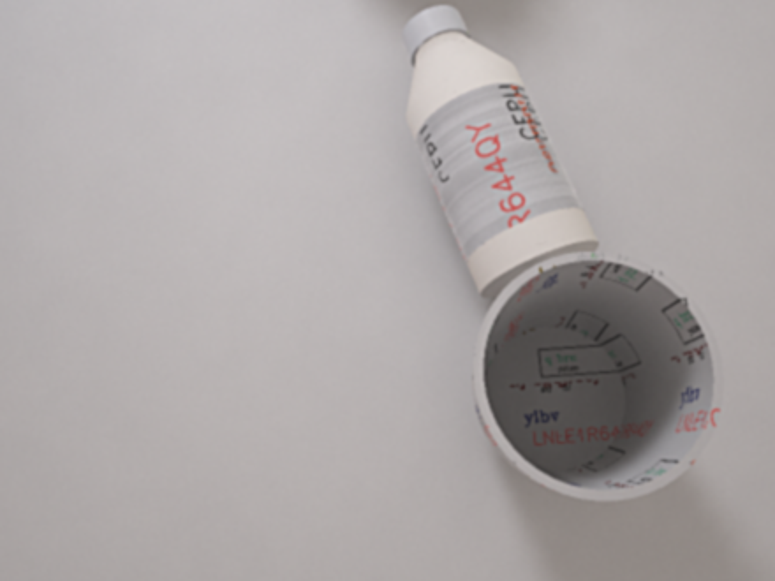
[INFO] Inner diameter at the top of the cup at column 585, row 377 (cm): 7
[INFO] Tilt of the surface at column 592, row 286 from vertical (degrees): 3
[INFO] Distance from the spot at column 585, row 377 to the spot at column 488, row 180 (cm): 10
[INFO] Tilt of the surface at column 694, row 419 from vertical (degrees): 2
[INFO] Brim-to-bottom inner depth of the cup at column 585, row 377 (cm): 9
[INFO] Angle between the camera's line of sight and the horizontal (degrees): 75
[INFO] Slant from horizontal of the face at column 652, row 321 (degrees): 87
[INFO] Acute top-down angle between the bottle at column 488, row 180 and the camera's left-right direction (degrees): 70
